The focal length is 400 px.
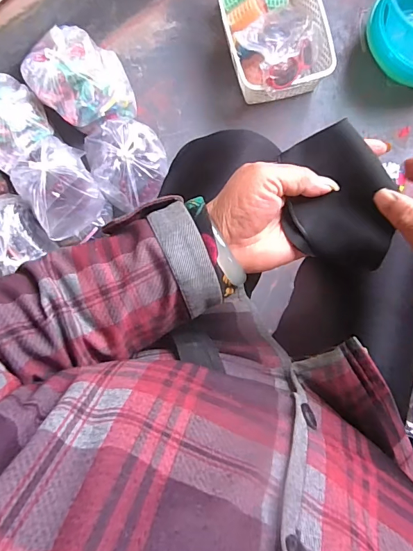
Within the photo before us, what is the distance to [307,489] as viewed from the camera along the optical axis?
218 millimetres

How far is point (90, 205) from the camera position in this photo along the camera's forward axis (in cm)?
69.0

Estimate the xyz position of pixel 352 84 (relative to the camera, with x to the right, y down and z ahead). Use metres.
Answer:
(0.330, -0.437, 0.868)

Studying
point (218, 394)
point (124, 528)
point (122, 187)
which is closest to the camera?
point (124, 528)

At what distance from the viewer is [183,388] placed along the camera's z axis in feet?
0.828

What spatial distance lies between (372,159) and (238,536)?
0.823 feet

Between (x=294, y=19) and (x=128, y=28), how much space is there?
362 millimetres

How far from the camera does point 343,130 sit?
0.921 feet

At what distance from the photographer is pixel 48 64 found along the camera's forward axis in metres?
0.658

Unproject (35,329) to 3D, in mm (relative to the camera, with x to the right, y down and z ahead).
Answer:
(-116, 34, 273)

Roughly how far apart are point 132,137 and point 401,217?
0.596 meters

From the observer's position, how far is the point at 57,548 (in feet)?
0.529

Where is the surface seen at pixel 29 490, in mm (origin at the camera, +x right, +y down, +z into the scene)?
(-77, 91, 180)

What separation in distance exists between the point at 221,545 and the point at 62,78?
28.23 inches

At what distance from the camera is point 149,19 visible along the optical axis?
85.5cm

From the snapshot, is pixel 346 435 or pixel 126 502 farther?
pixel 346 435

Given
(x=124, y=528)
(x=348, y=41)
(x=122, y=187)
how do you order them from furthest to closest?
(x=348, y=41)
(x=122, y=187)
(x=124, y=528)

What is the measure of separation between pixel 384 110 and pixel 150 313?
81.8 cm

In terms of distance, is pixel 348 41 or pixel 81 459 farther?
pixel 348 41

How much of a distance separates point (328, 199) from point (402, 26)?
0.678m

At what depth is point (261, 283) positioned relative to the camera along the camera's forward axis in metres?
0.845

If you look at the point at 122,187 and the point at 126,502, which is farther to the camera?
the point at 122,187

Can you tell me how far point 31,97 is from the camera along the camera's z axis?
69.8 centimetres
